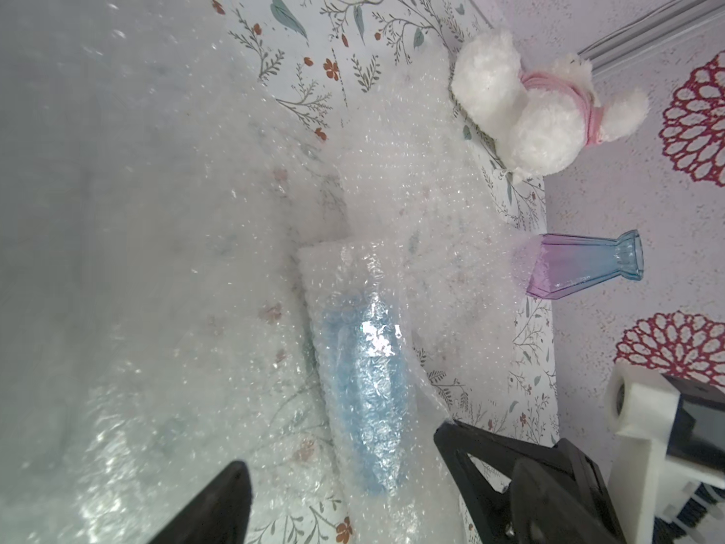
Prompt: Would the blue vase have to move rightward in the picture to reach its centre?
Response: No.

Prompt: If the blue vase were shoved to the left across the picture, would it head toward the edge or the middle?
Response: The middle.

